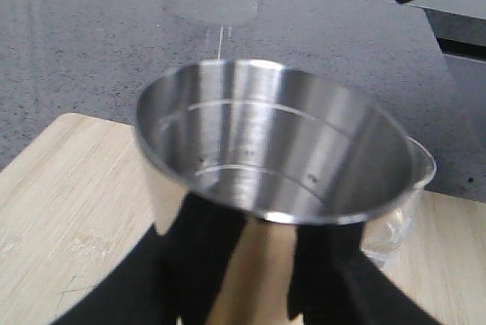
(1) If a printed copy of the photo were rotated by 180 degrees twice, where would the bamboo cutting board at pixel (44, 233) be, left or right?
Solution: left
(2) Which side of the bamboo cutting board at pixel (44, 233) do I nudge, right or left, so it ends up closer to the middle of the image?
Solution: left
